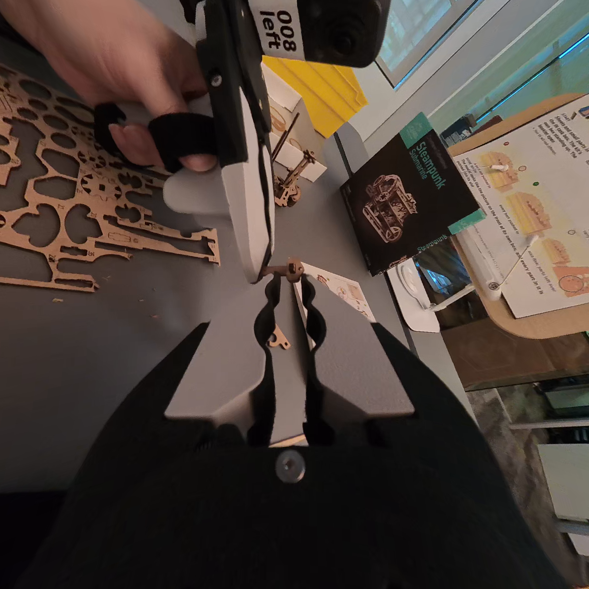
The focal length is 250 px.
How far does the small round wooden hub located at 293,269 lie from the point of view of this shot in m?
0.15 m
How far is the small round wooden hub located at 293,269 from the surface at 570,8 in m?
4.13 m
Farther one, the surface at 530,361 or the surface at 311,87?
The surface at 530,361
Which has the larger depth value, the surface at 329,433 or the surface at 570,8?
The surface at 570,8
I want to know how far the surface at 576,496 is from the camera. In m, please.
2.73 m
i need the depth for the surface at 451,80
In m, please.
2.60 m
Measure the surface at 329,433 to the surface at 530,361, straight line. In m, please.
2.66 m
